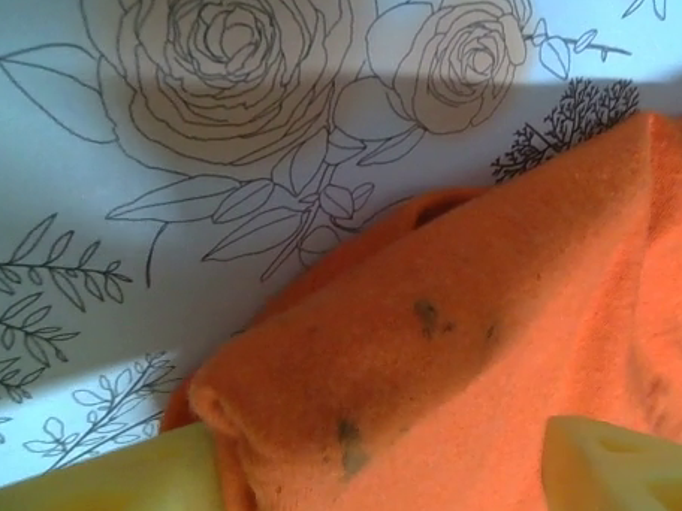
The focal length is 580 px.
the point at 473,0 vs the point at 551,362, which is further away Looks like the point at 551,362.
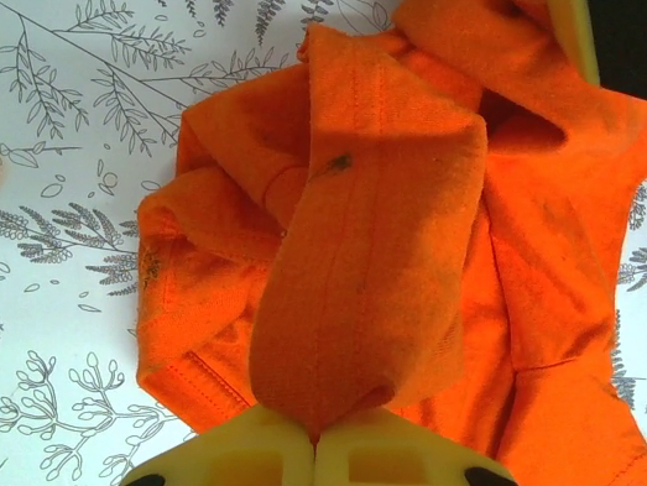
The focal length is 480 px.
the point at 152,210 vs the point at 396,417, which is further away Looks like the point at 152,210.
